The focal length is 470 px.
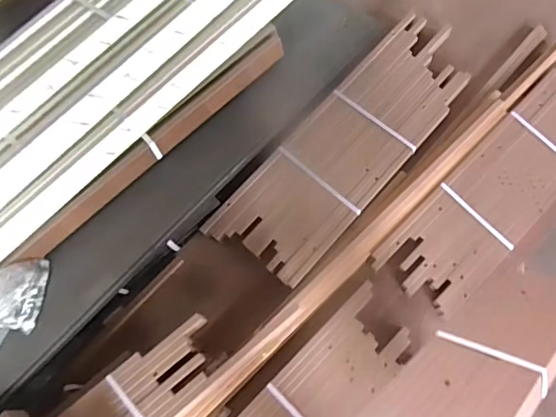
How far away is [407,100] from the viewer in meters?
1.320

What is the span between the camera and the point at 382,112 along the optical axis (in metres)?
1.310

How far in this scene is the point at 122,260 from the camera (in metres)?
1.153

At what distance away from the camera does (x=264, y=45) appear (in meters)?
1.210

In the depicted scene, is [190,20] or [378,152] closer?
[190,20]

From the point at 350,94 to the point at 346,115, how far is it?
68mm

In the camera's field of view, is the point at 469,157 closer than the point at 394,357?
No

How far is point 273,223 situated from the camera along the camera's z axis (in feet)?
4.059

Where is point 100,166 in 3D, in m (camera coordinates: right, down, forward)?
(-0.381, -0.090, 1.110)

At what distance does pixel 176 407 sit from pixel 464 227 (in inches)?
32.30

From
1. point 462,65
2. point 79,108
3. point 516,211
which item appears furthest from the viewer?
point 462,65

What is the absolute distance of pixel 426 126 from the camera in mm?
1285

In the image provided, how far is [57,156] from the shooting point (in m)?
1.085

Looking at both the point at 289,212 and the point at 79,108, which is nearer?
the point at 79,108

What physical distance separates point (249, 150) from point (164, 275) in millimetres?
394

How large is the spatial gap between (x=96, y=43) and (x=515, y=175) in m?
1.087

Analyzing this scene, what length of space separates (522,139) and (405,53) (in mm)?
427

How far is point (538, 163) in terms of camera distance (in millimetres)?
1220

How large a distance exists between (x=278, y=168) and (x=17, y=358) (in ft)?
2.355

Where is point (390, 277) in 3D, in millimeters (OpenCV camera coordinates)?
(295, 179, 1178)

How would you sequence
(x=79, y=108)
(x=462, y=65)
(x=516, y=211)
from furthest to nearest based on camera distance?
(x=462, y=65)
(x=516, y=211)
(x=79, y=108)

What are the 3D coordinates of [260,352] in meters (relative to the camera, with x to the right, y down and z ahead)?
(-0.037, 0.347, 1.132)

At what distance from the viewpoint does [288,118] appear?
1.283 metres
